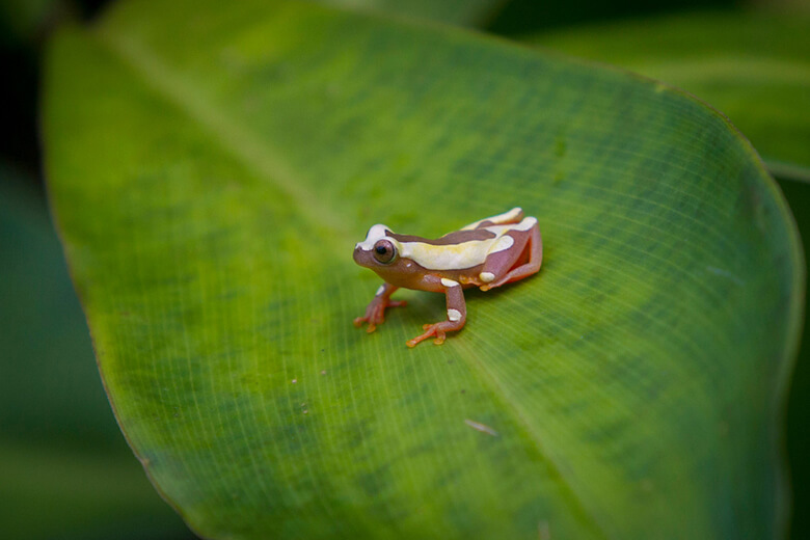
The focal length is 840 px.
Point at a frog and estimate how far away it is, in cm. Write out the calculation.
Location: (449, 265)
Edges: (355, 319), (542, 242)
Span in pixels = sqrt((542 - 355)**2 + (319 - 242)**2) = 202 px
Actual span ~ 3.0 cm
Depth = focal length * actual span / span in pixels = 840 * 3.0 / 202 = 12.5 cm
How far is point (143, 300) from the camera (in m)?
0.126
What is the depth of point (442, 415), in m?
0.104
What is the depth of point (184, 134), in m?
0.150
